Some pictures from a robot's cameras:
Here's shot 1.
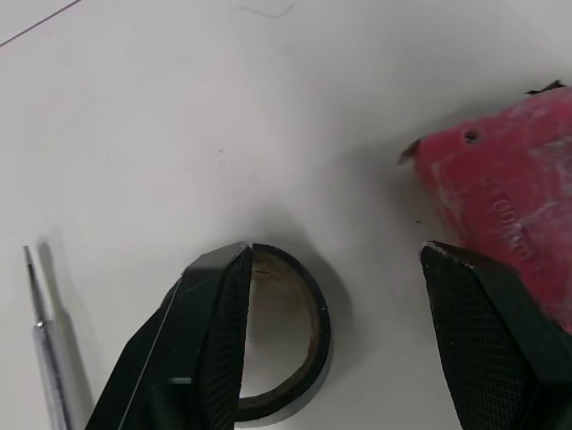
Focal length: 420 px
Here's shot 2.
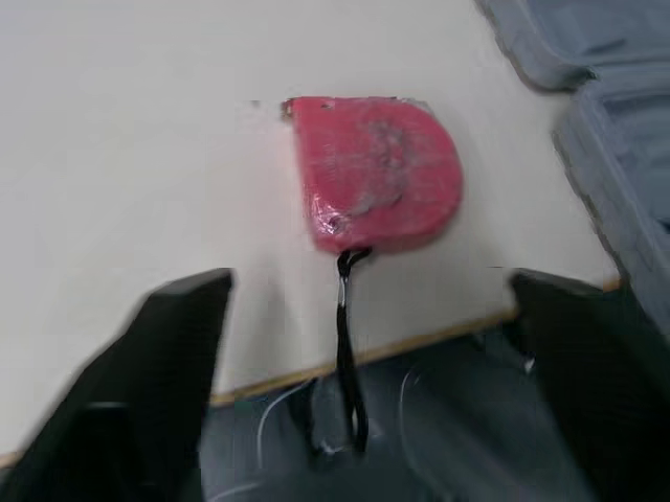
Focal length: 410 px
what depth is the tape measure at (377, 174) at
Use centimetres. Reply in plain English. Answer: Around 13.6 cm.
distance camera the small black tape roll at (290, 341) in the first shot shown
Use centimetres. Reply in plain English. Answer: 10.7 cm or so.
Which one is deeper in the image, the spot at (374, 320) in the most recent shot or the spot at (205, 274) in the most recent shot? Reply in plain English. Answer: Probably the spot at (374, 320) in the most recent shot.
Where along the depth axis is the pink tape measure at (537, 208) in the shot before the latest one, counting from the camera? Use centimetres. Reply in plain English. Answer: Maybe 9.0 cm.
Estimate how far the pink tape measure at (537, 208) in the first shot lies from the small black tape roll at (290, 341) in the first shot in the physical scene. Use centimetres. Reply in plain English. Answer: The distance is about 6.7 cm.
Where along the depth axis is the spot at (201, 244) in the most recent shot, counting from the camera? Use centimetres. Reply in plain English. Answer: About 13.2 cm from the camera.
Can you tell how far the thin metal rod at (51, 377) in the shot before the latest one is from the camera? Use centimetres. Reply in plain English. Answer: I'd estimate 11.4 cm.
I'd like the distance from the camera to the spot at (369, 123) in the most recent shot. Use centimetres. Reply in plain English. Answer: 14.3 cm, roughly.
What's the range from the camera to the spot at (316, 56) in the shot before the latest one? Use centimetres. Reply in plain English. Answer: Somewhere near 13.3 cm.
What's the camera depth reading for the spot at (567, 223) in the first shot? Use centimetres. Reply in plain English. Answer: It's about 8.7 cm away.
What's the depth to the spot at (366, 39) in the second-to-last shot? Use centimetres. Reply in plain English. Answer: 13.1 cm from the camera.
